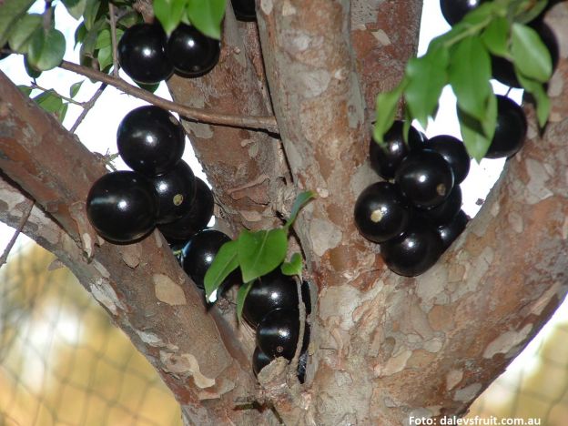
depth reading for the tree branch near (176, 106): 17.3 inches.
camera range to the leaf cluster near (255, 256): 15.5 inches.
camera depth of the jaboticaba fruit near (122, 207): 16.0 inches.
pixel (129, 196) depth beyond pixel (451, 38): 3.4 inches.
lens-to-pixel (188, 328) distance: 17.3 inches.
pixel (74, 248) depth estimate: 17.1 inches.
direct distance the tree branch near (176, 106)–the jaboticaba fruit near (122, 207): 2.1 inches.
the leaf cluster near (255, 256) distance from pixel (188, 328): 2.4 inches.
